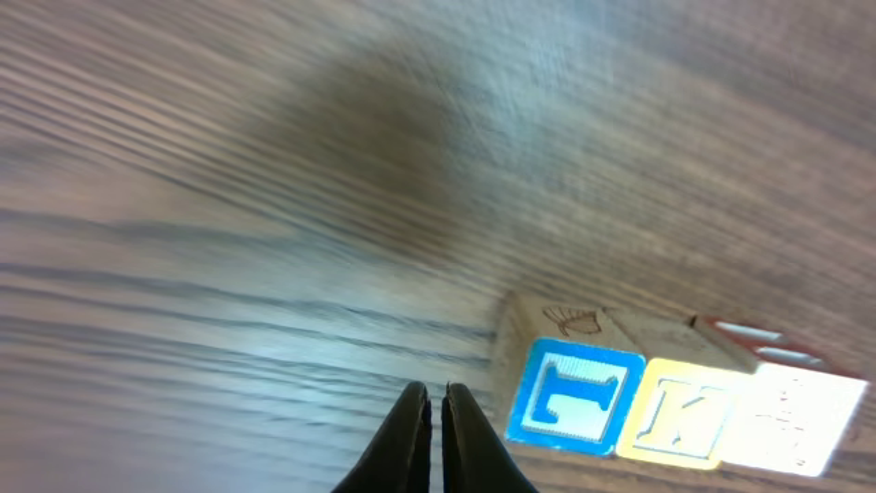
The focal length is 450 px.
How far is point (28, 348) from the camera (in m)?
0.134
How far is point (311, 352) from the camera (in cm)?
13.8
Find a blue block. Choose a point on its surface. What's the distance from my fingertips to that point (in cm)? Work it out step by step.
Where the fingertips would meet: at (433, 407), depth ≈ 9.5 cm
Blue block: at (582, 378), depth ≈ 10.9 cm
Forward = object depth − fingertip depth = 10.9 − 9.5 = 1.4 cm
Right of the fingertips ≈ 3.7 cm
Down from the fingertips ≈ -0.2 cm
Total distance = √(forward² + right² + down²) = √(1.4² + 3.7² + (-0.2)²) = 4.0 cm
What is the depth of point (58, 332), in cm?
13.3
